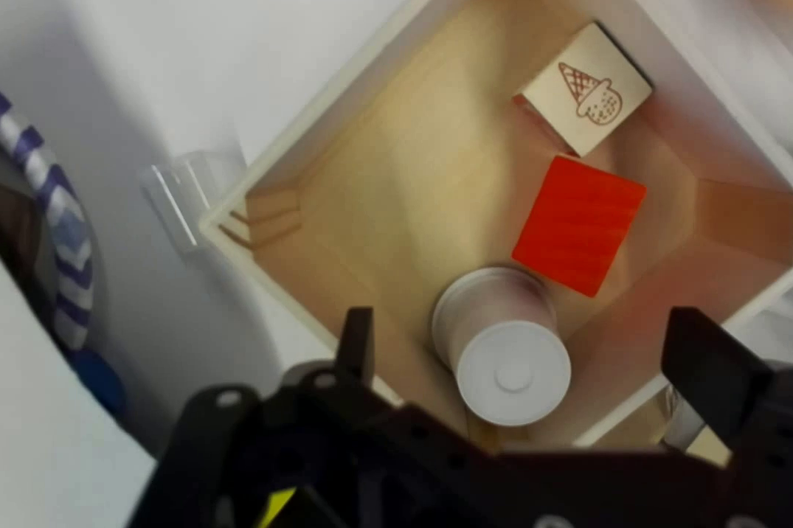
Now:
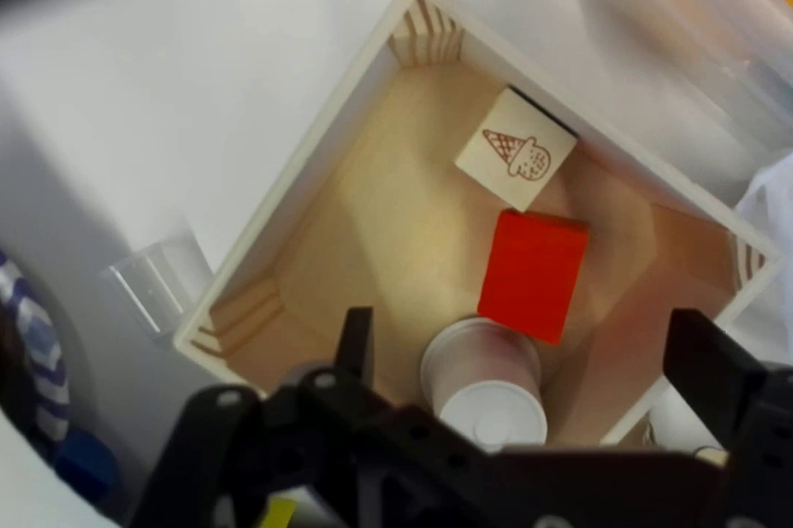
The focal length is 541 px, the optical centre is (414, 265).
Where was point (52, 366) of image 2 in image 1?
[80, 266]
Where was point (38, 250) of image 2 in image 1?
[66, 147]
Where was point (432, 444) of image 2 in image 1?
on the gripper
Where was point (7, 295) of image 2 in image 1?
[39, 180]
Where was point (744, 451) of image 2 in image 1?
on the gripper
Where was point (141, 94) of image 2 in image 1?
out of view
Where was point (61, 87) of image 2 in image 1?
out of view
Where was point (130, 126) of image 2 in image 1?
[187, 22]
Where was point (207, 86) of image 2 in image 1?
out of view
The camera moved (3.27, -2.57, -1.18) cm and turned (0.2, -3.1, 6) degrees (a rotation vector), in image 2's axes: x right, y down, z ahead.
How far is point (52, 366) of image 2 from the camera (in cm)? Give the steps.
In image 1: (80, 266)
Lens distortion: small
With the camera's turn undone = (80, 266) rotated by (-0.2, 3.1, -6) degrees = (121, 300)
Parallax in x = 121 − 52 = 69 px
Pixels from centre = 121 − 414 = -293 px
Depth = (focal length × move right − pixels from centre × move ahead) ÷ parallax = (541 × 3.27 − (-293) × (-1.18)) ÷ 69 = (1769.07 − 345.74) ÷ 69 = 1423.33 ÷ 69 = 20.6 cm
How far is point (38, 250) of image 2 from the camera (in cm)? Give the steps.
In image 1: (66, 147)
Lens distortion: small
With the camera's turn undone = (66, 147) rotated by (-0.2, 3.1, -6) degrees = (96, 187)
Parallax in y = 187 − 250 = -63 px
Pixels from centre = 187 − 265 = -78 px
Depth = (focal length × move down − pixels from centre × move ahead) ÷ parallax = (541 × (-2.57) − (-78) × (-1.18)) ÷ (-63) = (-1390.37 − 92.04) ÷ (-63) = -1482.41 ÷ (-63) = 23.5 cm
